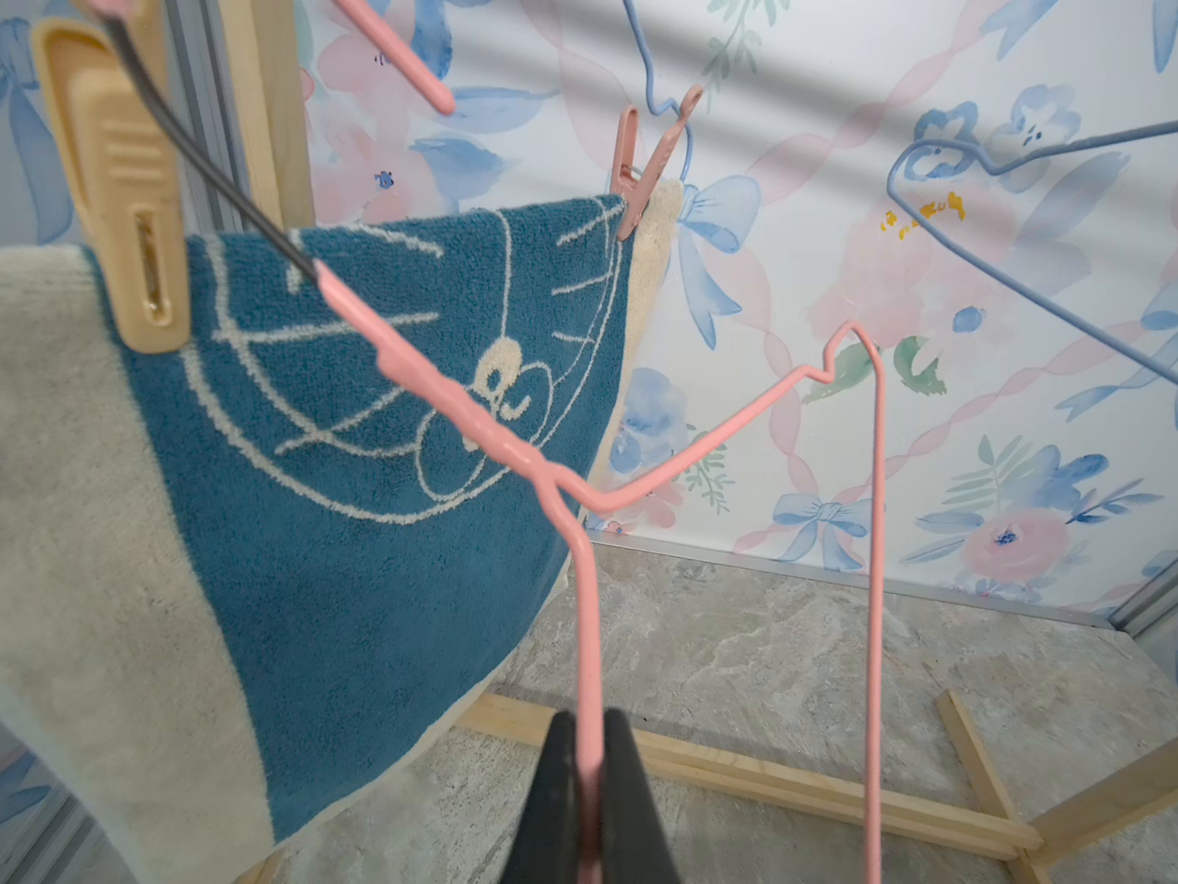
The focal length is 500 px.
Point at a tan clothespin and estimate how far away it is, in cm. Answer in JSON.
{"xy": [116, 152], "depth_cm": 9.1}
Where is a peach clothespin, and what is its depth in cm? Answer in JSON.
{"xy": [636, 191], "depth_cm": 26.5}
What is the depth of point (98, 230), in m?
0.098
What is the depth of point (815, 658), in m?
0.556
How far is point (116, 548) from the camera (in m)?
0.128
